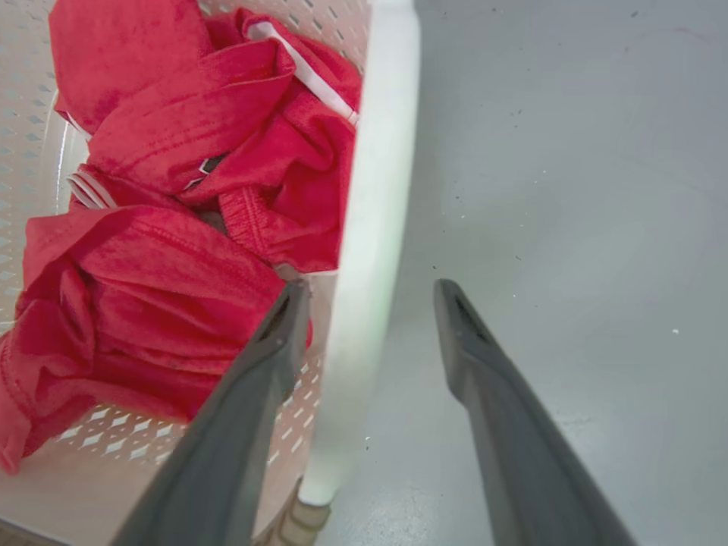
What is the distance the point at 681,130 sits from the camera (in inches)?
8.67

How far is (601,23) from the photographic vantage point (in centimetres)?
22.0

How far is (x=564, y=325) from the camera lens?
0.246 meters

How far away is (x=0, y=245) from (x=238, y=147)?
0.208 m

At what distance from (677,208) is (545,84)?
11.3 cm

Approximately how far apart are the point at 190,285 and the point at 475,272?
17.5cm

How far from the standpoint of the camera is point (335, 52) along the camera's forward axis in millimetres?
206

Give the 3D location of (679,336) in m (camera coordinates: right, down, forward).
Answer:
(0.202, 0.041, 0.234)

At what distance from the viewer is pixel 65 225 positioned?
0.600 feet

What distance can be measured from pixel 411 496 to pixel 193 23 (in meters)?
0.334

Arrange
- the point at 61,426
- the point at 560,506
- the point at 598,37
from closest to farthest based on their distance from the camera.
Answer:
the point at 560,506 < the point at 61,426 < the point at 598,37

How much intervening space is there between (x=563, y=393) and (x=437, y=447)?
96 mm

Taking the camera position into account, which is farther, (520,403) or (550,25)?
(550,25)

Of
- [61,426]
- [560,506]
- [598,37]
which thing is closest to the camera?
[560,506]

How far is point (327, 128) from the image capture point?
0.221 m

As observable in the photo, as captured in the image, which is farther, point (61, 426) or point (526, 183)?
point (526, 183)

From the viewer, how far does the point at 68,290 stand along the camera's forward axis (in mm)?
176

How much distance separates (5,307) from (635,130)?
430 millimetres

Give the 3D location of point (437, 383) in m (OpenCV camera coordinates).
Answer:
(0.052, 0.078, 0.266)

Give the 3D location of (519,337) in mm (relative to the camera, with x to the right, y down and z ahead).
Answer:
(104, 43, 253)

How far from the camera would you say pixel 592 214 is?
23.5cm

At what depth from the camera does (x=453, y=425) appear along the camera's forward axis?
0.270 meters

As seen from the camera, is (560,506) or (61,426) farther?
(61,426)
